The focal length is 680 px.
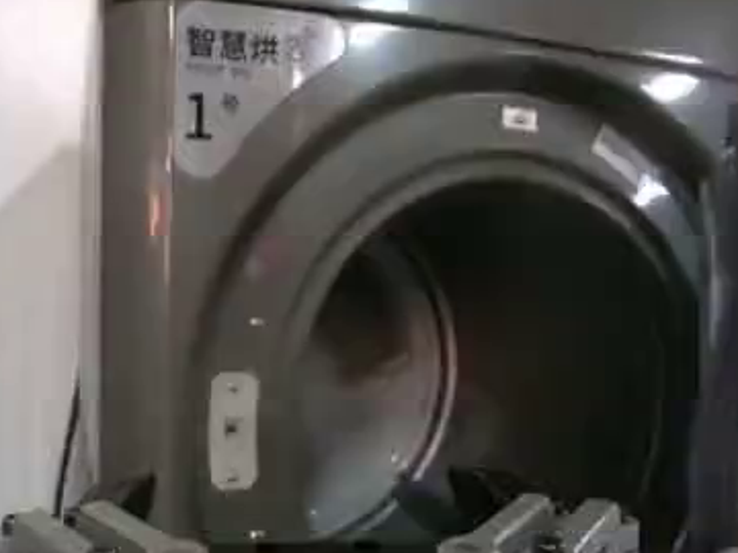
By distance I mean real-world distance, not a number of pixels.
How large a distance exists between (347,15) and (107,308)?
0.917 ft

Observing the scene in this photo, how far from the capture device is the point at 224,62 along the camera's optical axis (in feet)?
1.58

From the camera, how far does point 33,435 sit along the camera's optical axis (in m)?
1.01

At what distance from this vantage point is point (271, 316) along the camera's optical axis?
19.27 inches

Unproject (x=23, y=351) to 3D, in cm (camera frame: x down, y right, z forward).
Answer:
(11.7, -54.4, 100.1)

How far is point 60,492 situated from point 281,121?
83.0cm

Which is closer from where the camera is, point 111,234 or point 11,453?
point 111,234

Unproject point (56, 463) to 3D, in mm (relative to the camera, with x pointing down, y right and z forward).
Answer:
(304, -507, 1024)

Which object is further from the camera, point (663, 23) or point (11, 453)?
point (11, 453)

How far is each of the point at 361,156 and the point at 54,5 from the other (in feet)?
2.61

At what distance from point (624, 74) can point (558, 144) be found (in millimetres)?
82

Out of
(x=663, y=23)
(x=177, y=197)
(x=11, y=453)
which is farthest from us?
(x=11, y=453)

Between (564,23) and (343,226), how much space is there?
25.7 centimetres

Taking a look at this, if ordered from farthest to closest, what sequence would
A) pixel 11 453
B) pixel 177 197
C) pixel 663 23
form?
pixel 11 453, pixel 663 23, pixel 177 197

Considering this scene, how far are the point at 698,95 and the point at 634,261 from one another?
0.502 ft

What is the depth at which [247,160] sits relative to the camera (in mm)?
481

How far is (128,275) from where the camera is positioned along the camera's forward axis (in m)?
0.46

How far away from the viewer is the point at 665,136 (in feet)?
2.09

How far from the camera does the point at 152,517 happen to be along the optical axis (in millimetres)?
447

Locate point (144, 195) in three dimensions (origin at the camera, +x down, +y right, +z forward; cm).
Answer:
(-5.7, -15.8, 46.4)

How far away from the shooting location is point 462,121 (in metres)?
0.57

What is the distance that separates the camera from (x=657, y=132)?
0.63m

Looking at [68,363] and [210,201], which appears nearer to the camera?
[210,201]
